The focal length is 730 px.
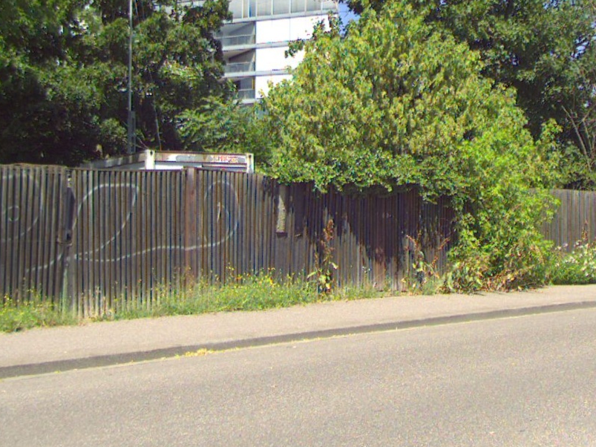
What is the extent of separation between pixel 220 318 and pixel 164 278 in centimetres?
161

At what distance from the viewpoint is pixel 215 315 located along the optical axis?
9865 mm

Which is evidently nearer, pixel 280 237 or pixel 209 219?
pixel 209 219

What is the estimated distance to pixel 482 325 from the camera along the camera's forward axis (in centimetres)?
996

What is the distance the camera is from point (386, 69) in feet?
57.0

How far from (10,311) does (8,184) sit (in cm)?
155

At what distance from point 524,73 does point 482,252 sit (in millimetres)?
8833

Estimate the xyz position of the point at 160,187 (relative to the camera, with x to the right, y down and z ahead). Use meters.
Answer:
(-2.02, -0.52, 10.74)

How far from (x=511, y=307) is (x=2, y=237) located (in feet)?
25.4

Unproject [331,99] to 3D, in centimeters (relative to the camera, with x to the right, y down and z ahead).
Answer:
(77, -276, 1687)

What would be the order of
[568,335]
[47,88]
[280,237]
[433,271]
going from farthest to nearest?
[47,88] → [433,271] → [280,237] → [568,335]

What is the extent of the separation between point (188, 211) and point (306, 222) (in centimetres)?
234

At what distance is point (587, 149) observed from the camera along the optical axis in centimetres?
2102

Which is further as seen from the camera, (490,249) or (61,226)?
(490,249)

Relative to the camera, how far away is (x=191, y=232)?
1113 centimetres

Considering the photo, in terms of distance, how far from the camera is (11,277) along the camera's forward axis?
941 cm

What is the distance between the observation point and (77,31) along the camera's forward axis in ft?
95.3

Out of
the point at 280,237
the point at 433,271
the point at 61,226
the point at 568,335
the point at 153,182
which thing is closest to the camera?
the point at 568,335

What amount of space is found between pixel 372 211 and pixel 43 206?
616 cm

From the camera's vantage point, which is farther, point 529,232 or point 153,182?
point 529,232

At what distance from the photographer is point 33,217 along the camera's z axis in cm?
951

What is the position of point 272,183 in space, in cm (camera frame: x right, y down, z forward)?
(-42, -64, 1197)

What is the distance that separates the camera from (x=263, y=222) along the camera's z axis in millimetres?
11880
